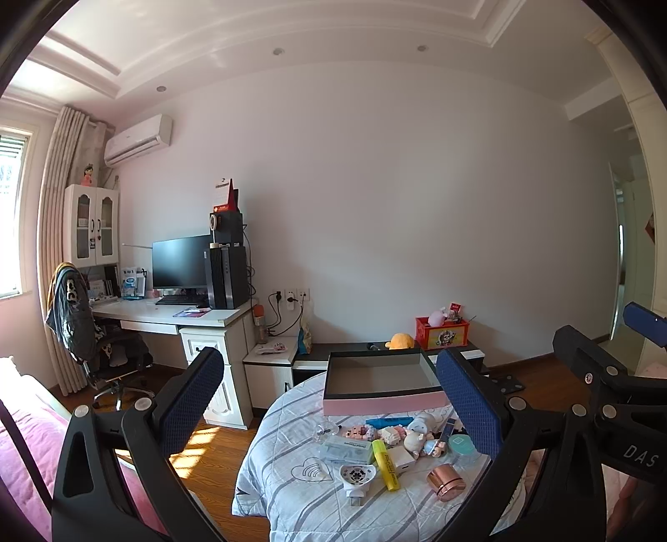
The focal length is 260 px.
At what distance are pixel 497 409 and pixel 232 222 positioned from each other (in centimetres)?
157.3

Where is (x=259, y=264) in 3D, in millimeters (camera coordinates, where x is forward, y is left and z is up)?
(1718, 474, 69)

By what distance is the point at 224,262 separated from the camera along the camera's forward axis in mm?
1388

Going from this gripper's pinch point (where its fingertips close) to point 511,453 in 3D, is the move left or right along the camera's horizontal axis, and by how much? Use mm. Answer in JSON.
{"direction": "right", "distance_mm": 49}

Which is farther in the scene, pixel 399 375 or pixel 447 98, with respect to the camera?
pixel 447 98

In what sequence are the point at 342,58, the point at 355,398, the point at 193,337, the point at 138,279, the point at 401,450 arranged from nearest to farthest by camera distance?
the point at 401,450 → the point at 355,398 → the point at 193,337 → the point at 342,58 → the point at 138,279

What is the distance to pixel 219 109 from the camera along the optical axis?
164.4 centimetres

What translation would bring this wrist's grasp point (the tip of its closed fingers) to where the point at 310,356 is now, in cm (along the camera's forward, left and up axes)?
(140.2, 10.8, -47.2)

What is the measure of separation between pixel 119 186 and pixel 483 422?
2.833m

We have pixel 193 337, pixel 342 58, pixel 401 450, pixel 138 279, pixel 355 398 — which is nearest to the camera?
pixel 401 450

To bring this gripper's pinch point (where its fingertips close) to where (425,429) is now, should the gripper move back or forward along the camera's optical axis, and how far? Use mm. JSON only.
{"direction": "forward", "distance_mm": 255}

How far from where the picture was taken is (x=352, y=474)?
309 millimetres

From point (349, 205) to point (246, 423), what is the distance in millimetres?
1539

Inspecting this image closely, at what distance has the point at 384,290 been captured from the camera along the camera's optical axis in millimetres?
1683

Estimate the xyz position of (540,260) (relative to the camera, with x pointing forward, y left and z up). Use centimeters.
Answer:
(158.6, -176.0, 11.5)

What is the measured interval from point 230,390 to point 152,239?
1.414m

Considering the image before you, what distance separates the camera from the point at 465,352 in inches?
54.34

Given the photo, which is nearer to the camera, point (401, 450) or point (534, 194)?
point (401, 450)

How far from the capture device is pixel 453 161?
1.581m

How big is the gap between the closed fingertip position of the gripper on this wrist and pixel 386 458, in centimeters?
34.8

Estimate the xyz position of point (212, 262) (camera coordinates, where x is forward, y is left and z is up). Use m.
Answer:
(1.375, 0.664, 0.070)

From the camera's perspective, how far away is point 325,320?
1.726 meters

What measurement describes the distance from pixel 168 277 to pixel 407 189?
1.800 metres

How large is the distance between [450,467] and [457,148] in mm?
1942

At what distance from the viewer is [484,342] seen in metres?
1.676

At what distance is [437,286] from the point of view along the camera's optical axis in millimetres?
1660

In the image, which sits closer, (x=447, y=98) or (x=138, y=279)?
(x=447, y=98)
